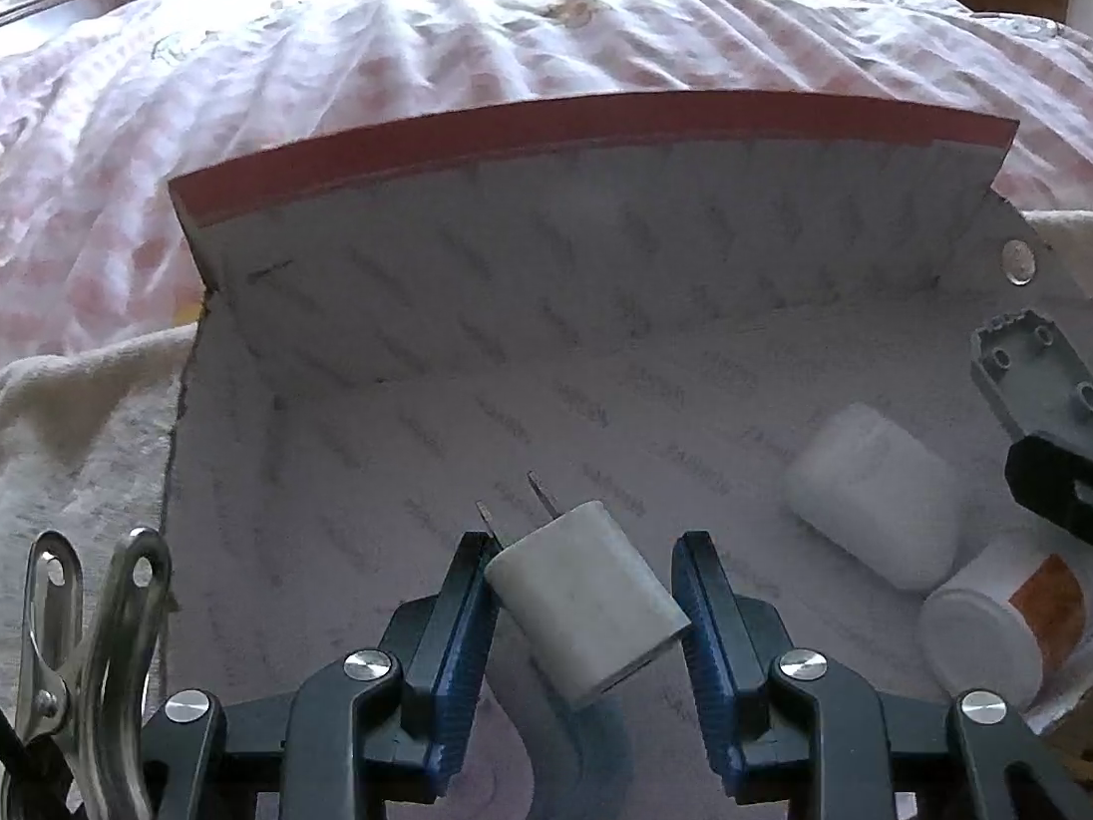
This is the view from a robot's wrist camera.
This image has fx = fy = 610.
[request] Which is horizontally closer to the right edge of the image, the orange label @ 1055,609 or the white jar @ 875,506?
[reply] The orange label.
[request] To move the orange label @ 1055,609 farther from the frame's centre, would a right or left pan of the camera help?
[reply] Left.
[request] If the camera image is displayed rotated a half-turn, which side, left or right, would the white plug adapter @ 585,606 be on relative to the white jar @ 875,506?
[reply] Right.
